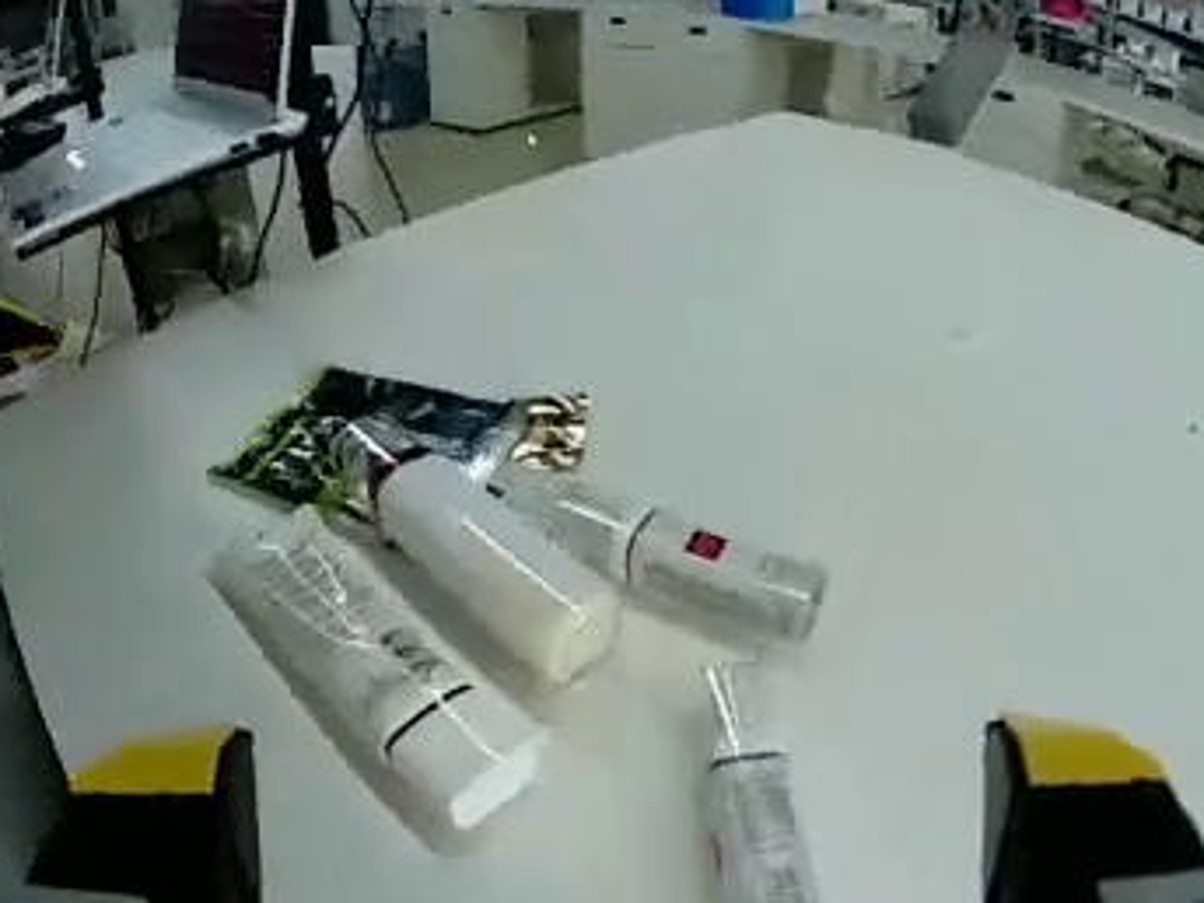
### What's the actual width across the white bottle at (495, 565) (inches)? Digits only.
1.8

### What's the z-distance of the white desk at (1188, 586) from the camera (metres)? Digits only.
0.301

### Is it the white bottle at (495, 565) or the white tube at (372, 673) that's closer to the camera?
white tube

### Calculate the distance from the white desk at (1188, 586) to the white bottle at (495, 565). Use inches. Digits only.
14.1

